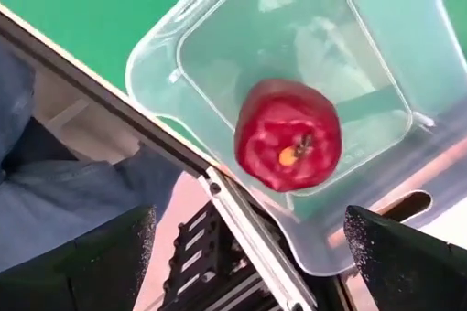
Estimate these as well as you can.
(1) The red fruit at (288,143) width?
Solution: about 5.9 cm
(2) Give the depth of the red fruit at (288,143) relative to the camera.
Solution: about 15.7 cm
